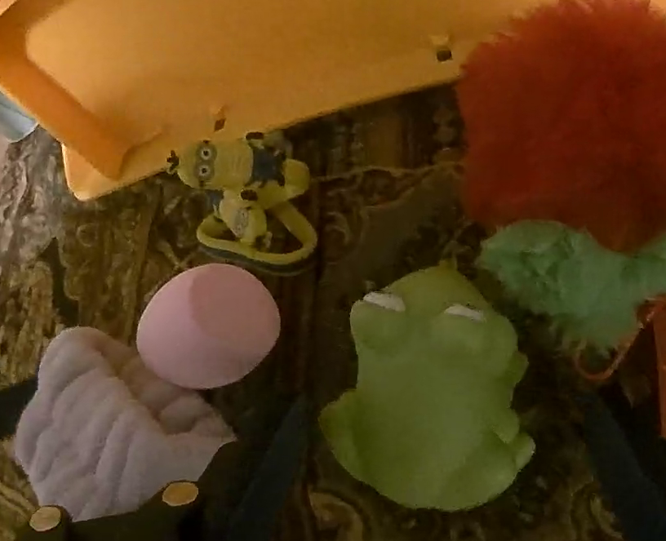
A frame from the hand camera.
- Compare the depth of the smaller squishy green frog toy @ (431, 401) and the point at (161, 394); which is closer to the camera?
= smaller squishy green frog toy @ (431, 401)
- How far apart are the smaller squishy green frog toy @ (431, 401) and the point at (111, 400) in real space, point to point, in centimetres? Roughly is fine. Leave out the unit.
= 10
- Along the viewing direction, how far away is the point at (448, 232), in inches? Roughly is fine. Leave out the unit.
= 6
